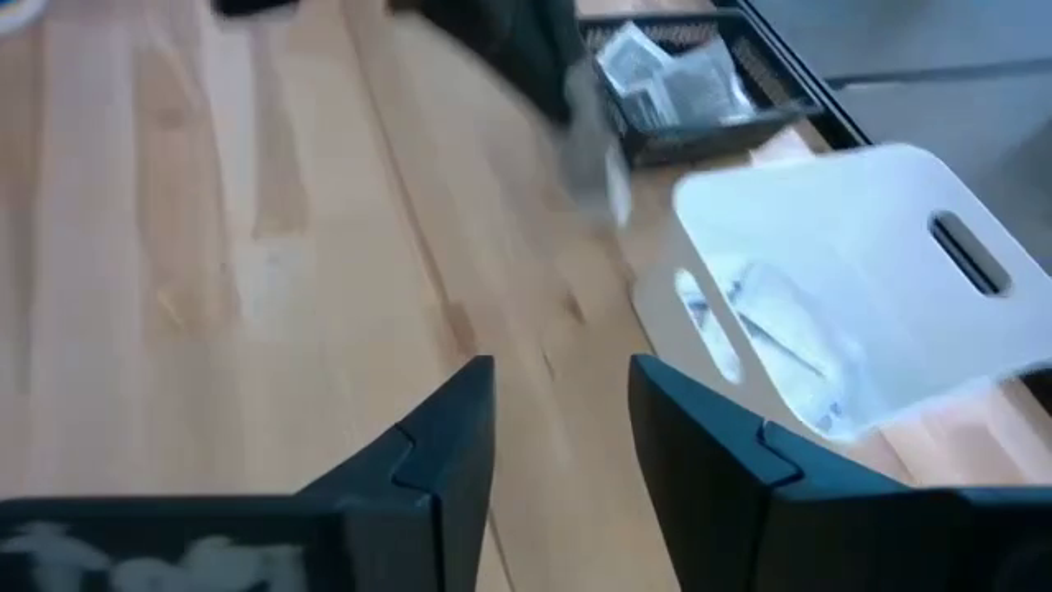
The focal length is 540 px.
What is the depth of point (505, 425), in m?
0.267
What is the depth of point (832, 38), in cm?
227.9
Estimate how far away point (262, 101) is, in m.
0.345
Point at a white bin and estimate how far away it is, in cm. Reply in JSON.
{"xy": [890, 326], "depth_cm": 34.1}
